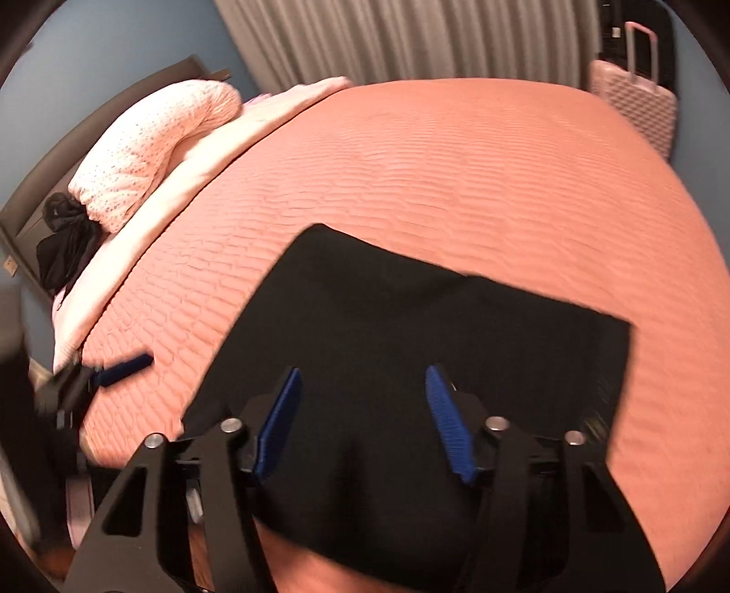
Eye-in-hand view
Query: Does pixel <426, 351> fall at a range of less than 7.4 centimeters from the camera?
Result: No
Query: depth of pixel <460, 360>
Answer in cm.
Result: 17.5 centimeters
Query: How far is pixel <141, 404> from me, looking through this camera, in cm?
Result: 22.7 centimeters
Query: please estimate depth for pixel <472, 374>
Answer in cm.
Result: 16.7 centimeters
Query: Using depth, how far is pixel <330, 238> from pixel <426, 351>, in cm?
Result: 16.0 centimeters
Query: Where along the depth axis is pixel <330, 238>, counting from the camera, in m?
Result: 0.284 meters
